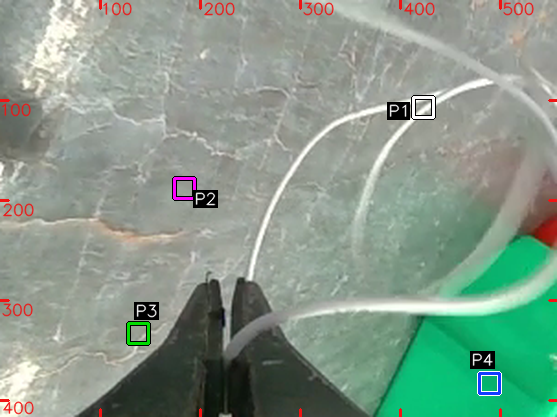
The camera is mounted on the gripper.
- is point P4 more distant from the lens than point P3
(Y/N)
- Y
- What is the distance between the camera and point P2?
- 0.183 m
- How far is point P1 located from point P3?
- 0.127 m
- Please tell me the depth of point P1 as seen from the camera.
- 0.256 m
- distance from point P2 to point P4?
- 0.238 m
